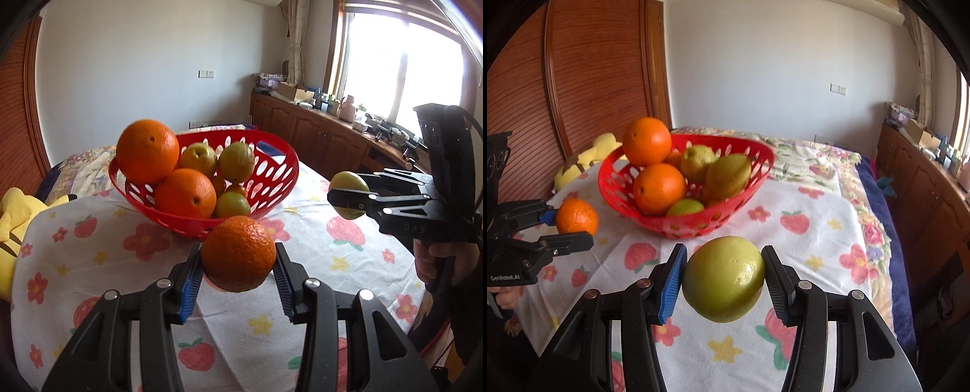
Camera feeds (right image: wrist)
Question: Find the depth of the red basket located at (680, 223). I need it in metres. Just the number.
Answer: 0.168

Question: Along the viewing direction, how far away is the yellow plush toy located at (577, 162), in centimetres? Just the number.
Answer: 55.4

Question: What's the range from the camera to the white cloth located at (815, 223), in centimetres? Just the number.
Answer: 26.8

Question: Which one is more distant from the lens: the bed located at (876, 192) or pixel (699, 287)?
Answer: bed located at (876, 192)

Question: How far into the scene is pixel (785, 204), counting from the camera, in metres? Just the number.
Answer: 0.306

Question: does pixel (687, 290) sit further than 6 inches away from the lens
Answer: Nope.

